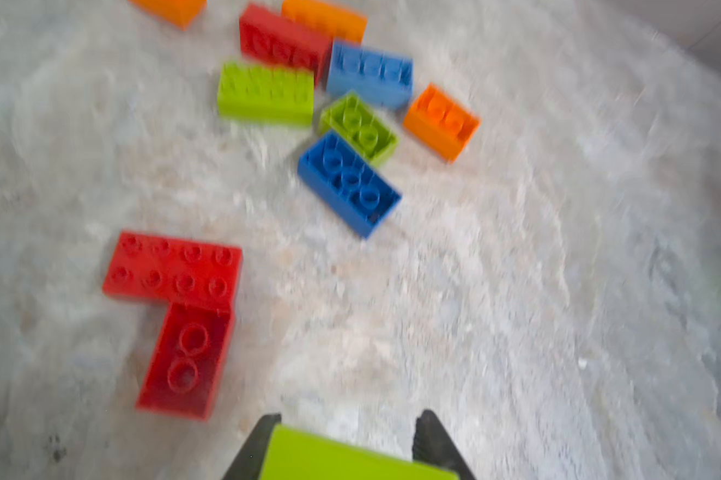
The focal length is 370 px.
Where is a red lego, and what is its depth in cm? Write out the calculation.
Location: (183, 379)
Edges: (154, 353), (222, 369)
Size in the image = √((222 − 154)² + (369 − 353)²) = 70 px
Actual size ≈ 3.2 cm
Depth = focal length × actual size ÷ size in the image = 370 × 3.2 ÷ 70 = 16.9 cm
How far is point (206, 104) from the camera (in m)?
0.248
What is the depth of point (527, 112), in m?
0.308
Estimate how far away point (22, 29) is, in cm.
24.2
